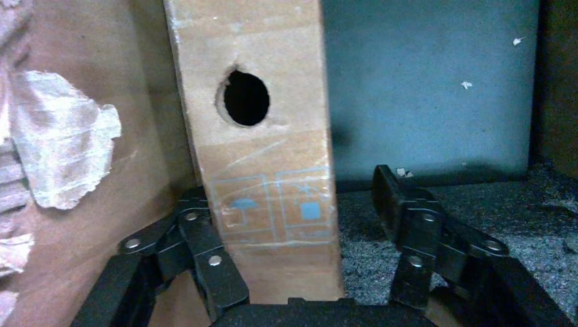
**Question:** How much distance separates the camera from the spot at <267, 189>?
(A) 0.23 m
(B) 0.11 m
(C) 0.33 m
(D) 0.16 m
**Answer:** (B) 0.11 m

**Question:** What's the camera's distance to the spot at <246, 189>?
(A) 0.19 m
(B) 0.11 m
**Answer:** (B) 0.11 m

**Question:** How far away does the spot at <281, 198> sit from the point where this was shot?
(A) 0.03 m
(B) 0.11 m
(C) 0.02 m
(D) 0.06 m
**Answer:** (B) 0.11 m

